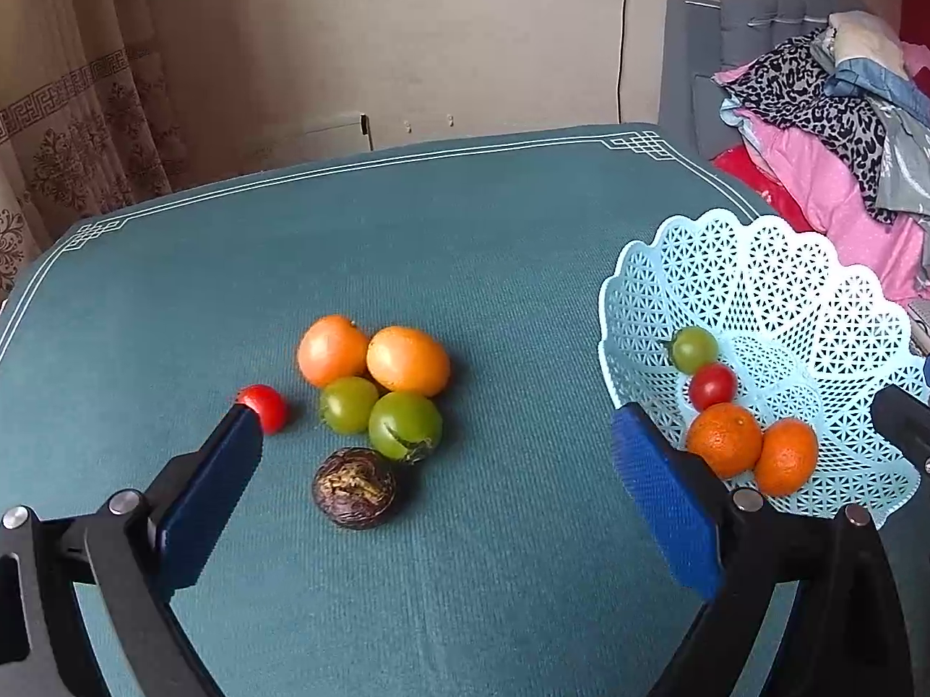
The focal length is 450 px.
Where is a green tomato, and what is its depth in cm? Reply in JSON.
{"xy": [402, 423], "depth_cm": 19.3}
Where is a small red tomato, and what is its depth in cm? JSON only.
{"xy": [270, 407], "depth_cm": 21.3}
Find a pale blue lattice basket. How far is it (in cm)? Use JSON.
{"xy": [808, 331], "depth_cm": 21.5}
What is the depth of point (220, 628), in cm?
13.9
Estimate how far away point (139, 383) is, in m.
0.244
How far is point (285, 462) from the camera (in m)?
0.207
